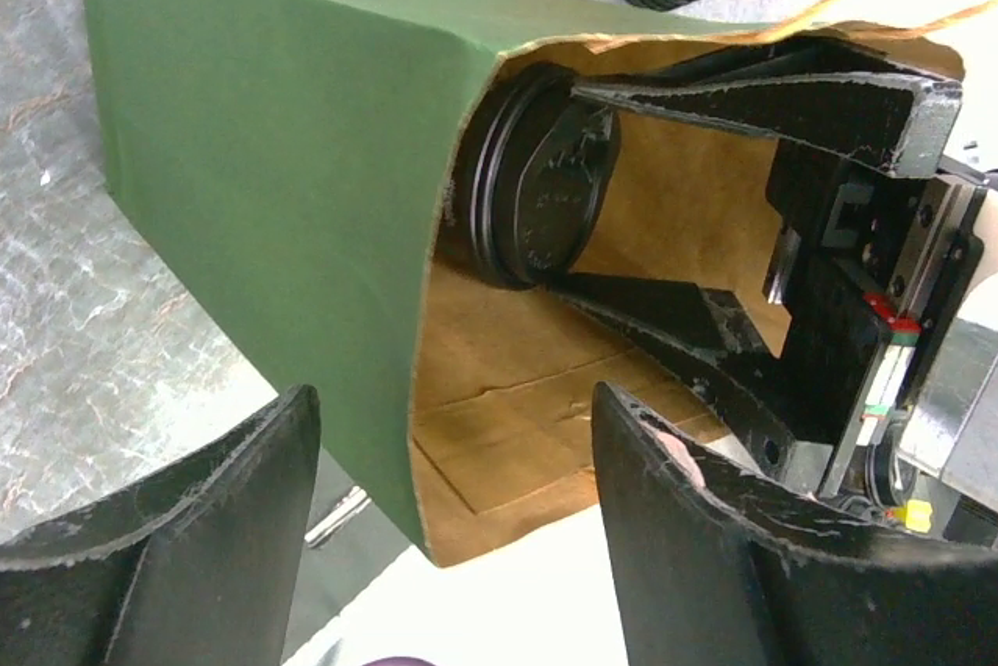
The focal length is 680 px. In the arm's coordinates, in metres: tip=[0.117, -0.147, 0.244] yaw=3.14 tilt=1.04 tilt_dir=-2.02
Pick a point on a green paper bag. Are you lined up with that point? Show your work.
Green paper bag: at (295, 78)
Spot straight below the gripper: (176, 349)
Offset right in the picture ≈ -0.028 m (measured in the arm's xy plane; from this camera angle, the point appears right of the landing spot)
Offset up in the picture ≈ 0.068 m
Picture right, in the arm's axes = (cos(yaw), sin(yaw)) = (cos(3.14), sin(3.14)) = (-1.000, 0.002)
Picture up, in the arm's axes = (-sin(yaw), cos(yaw)) = (-0.002, -1.000)
Move = offset right * picture right + offset up * picture up = -0.028 * (-1.000, 0.002) + 0.068 * (-0.002, -1.000) = (0.028, -0.068) m
Goal = tip + move = (0.117, -0.147) + (0.028, -0.068) = (0.145, -0.215) m
Length of the move = sqrt(0.028^2 + (-0.068)^2) = 0.074 m
Lined up (within 0.02 m)? 0.074 >= 0.02, so no
